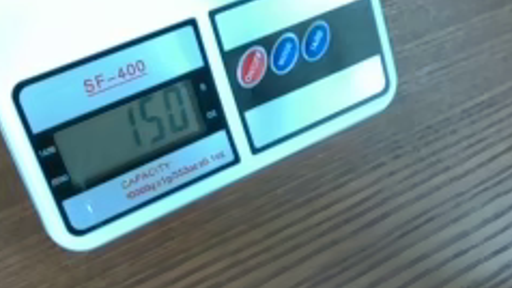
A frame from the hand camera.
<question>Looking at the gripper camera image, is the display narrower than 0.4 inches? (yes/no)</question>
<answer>no</answer>
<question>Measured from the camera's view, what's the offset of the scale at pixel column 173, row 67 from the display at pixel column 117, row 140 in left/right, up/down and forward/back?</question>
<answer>right: 0.7 inches, up: 1.0 inches, forward: 0.2 inches</answer>
